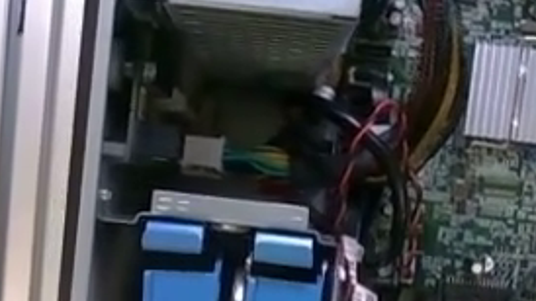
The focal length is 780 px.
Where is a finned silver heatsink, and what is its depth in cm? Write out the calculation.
Pixel: (521, 77)
Edge pixels: (513, 141), (525, 42)
Span in the image = sqrt((525 - 513)**2 + (141 - 42)**2) = 100 px
Physical span ~ 4.3 cm
Distance = focal length * physical span / span in the image = 780 * 4.3 / 100 = 33.5 cm
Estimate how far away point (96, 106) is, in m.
0.20
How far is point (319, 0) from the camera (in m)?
0.20
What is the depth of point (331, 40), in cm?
23.0
